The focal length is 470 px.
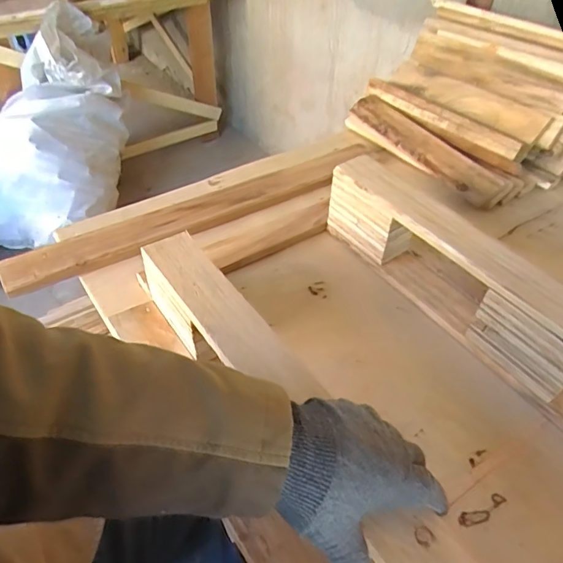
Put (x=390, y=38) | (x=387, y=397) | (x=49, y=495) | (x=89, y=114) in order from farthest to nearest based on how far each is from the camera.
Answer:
(x=89, y=114) > (x=390, y=38) > (x=387, y=397) > (x=49, y=495)

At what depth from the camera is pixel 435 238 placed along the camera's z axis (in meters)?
0.559

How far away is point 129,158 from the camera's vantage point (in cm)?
201.1

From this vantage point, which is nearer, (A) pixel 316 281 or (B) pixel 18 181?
(A) pixel 316 281

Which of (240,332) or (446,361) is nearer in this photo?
(240,332)

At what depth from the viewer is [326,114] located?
1.626 meters

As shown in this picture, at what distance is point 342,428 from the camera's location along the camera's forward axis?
1.099 feet

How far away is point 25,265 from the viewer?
0.634m

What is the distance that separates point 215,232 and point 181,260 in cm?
19.5

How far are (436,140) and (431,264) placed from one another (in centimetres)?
31.9

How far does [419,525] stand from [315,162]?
63.9cm

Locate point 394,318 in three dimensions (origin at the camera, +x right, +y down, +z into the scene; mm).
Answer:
(151, 50, 628)

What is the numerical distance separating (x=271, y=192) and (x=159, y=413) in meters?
0.554

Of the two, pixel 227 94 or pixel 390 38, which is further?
pixel 227 94

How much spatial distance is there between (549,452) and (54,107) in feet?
5.260

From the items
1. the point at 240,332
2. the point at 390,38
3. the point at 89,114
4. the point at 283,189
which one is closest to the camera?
the point at 240,332

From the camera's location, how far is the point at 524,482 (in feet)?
1.575

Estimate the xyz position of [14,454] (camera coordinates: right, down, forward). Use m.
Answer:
(-0.145, 0.094, 0.254)

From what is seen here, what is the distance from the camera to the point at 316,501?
0.311 m

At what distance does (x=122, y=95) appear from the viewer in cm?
168.6

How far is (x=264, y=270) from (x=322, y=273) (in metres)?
0.084

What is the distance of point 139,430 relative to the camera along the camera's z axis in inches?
11.02

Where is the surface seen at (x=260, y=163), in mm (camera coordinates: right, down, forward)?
(-38, -214, 851)
